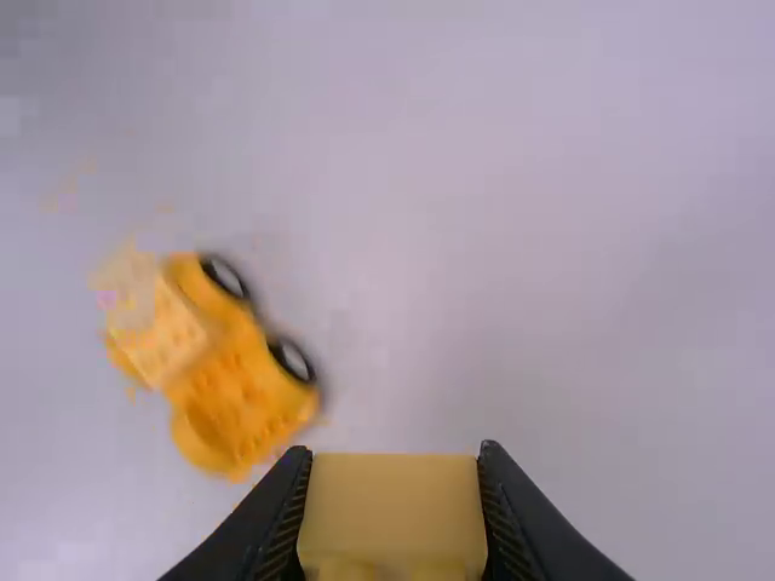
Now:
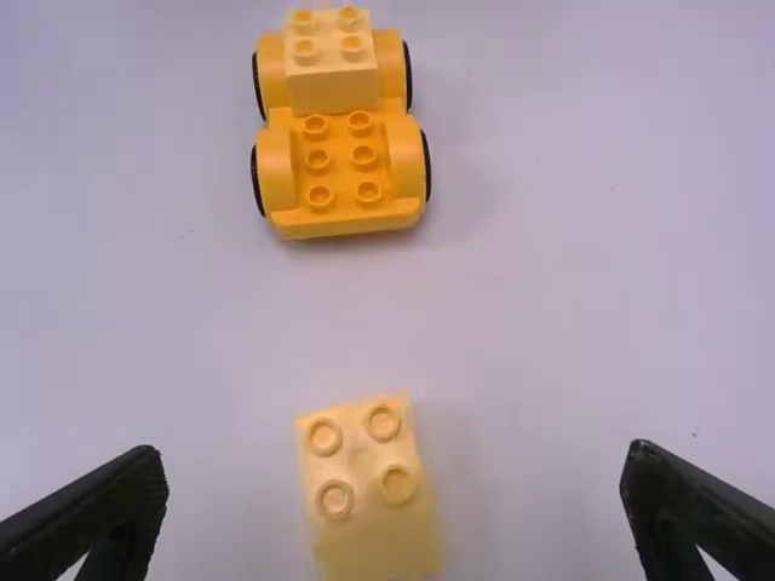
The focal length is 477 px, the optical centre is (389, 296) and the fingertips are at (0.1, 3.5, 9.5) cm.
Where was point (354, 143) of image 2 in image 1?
[236, 381]
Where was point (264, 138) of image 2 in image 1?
[176, 435]
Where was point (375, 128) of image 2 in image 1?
[239, 362]
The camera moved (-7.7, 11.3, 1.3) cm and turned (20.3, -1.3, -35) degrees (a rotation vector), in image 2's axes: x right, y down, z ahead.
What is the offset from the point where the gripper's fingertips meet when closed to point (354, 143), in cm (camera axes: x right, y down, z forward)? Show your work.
Match in image 1: (236, 381)
Lens distortion: small
Without the rotation = (236, 381) rotated by (-20.3, 1.3, 35) degrees = (158, 445)
Shift in y = 445 - 143 = 302 px
Pixels from centre = 445 - 296 = 149 px
Depth = (focal length × move down - pixels from centre × move ahead) / shift = (477 × 11.3 - 149 × 1.3) / 302 = (5390.1 - 193.7) / 302 = 5196.4 / 302 = 17.2 cm
Right of the camera = (x - centre x) × depth / focal length = (354 - 389) × 17.2 / 477 = -1.3 cm
Down from the camera = (y - centre y) × depth / focal length = (143 - 296) × 17.2 / 477 = -5.5 cm
From the fingertips = (right, down, depth) - fingertips = (-1.3, -5.5, 17.2) - (0.1, 3.5, 9.5) = (-1.4, -9.0, 7.7) cm
Between the fingers? no
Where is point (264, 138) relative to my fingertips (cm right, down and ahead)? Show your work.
Match in image 1: (176, 435)
Lens distortion: small
Without the rotation = (176, 435) rotated by (-20.3, 1.3, 35) degrees = (64, 457)
Shift in y = 457 - 138 = 319 px
Pixels from centre = 457 - 296 = 161 px
Depth = (focal length × move down - pixels from centre × move ahead) / shift = (477 × 11.3 - 161 × 1.3) / 319 = (5390.1 - 209.3) / 319 = 5180.8 / 319 = 16.2 cm
Right of the camera = (x - centre x) × depth / focal length = (264 - 389) × 16.2 / 477 = -4.2 cm
Down from the camera = (y - centre y) × depth / focal length = (138 - 296) × 16.2 / 477 = -5.4 cm
From the fingertips = (right, down, depth) - fingertips = (-4.2, -5.4, 16.2) - (0.1, 3.5, 9.5) = (-4.3, -8.9, 6.7) cm
Between the fingers? no
